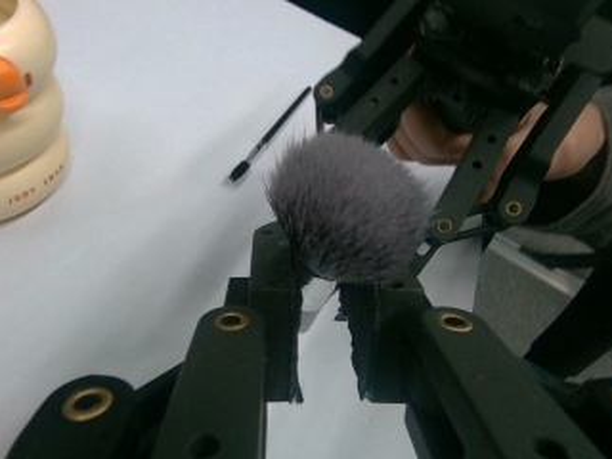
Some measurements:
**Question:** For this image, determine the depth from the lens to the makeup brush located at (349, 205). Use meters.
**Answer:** About 0.076 meters from the camera.

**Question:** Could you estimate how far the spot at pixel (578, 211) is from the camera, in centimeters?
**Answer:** Somewhere near 25.1 centimeters.

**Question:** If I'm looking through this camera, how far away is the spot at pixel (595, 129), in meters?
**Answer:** Estimated at 0.236 meters.

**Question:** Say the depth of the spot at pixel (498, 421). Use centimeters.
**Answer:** The depth is 4.9 centimeters.

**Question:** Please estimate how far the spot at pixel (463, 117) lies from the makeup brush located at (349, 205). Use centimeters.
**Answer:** Best guess: 12.6 centimeters.

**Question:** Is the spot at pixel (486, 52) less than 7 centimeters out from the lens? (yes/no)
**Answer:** no

